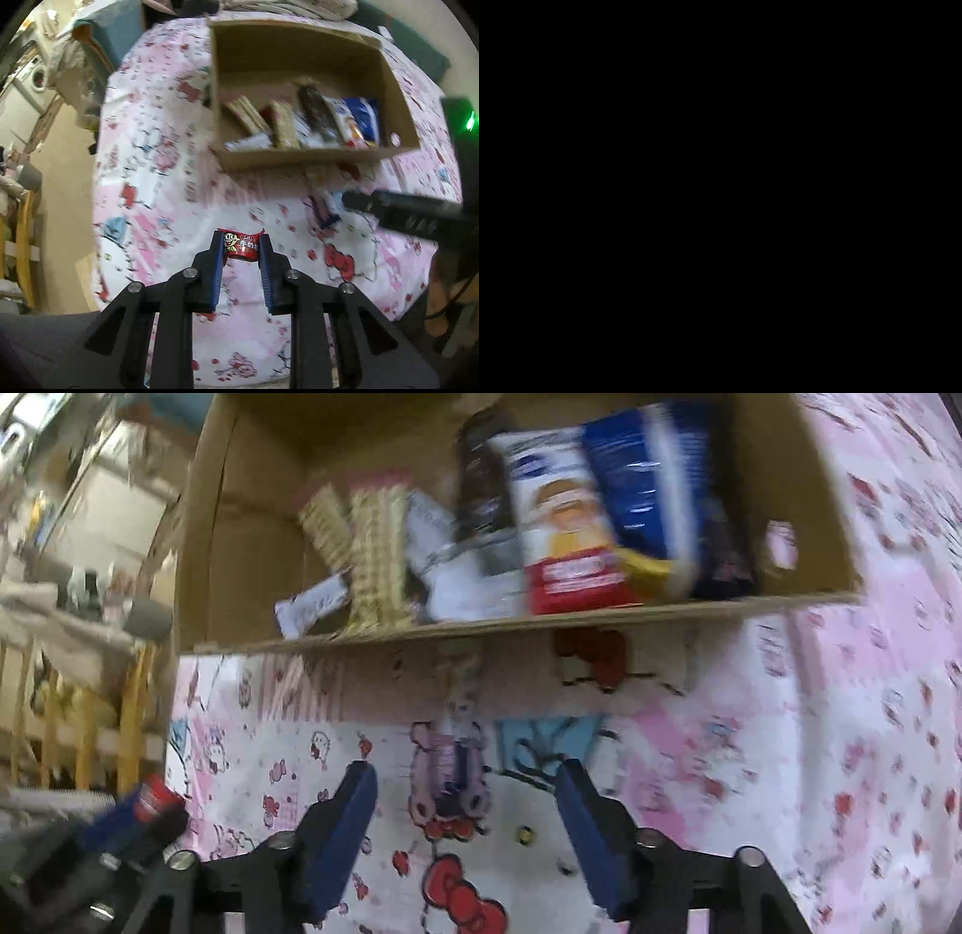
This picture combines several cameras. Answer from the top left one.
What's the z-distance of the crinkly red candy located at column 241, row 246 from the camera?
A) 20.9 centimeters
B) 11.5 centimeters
B)
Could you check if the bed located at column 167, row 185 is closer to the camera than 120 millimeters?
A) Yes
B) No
B)
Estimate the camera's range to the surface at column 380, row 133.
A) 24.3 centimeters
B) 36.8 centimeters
A)
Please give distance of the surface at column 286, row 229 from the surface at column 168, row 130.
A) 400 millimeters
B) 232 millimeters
B)
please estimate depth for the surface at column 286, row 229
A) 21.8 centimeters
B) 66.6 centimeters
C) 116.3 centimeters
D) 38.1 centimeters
A)
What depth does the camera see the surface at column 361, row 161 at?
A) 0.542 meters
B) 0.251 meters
B)
